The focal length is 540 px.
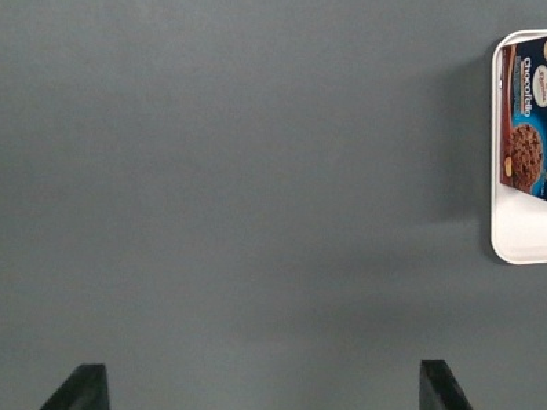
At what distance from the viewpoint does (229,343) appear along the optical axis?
587 millimetres

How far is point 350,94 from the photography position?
507 mm

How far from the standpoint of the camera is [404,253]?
0.551 metres

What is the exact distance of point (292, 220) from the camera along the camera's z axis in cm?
54.5

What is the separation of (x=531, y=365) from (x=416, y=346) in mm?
130

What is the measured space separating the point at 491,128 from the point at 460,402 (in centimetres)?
44.3

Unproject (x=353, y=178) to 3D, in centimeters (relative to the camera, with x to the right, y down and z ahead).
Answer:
(8.0, -2.7, 53.1)

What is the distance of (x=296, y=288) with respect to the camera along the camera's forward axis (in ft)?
1.857

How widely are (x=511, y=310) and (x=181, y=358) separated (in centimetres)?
36.2

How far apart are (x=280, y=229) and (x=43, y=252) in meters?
0.245

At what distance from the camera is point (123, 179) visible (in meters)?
0.537

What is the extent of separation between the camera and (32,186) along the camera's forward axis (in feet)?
1.777

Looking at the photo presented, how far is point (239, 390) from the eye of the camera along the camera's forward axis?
1.979 ft

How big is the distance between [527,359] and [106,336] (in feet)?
1.505

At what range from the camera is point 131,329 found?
58.3 cm

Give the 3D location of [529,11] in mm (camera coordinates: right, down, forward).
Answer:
(237, -179, 477)

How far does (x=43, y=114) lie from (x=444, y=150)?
391mm

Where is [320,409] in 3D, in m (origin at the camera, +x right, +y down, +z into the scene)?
(0.053, 0.231, 0.606)
